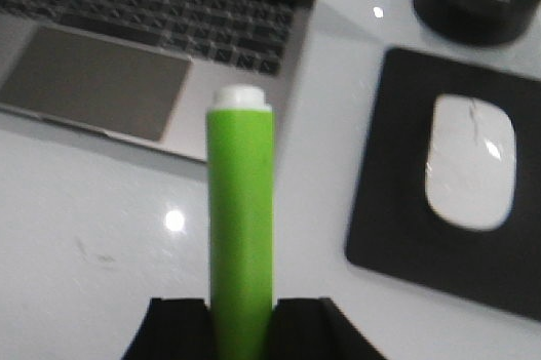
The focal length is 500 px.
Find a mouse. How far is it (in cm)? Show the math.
Location: (472, 149)
Edges: (427, 157), (515, 170)
Size in pixels = sqrt((515 - 427)**2 + (170 - 157)**2) = 89 px
True size ~ 5.9 cm
Distance from the camera = focal length * true size / size in pixels = 500 * 5.9 / 89 = 33.1 cm
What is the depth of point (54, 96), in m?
0.394
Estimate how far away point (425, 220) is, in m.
0.354
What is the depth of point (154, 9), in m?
0.443
